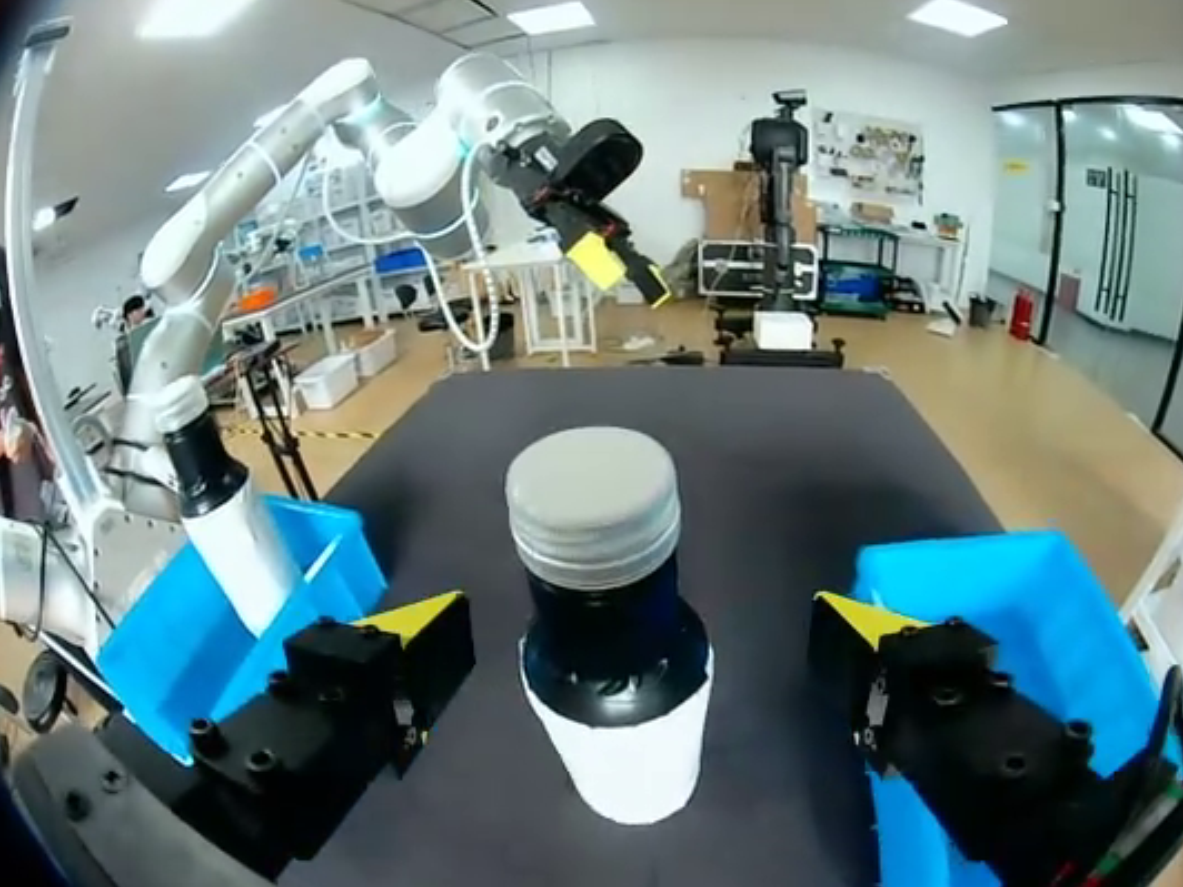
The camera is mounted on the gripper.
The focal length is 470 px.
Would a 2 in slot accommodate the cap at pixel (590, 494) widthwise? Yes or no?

yes

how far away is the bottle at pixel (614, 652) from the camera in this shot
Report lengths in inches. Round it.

approximately 4 in

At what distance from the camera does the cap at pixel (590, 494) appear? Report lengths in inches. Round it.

approximately 4 in

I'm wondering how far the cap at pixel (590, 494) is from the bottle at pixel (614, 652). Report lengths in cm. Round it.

approximately 4 cm

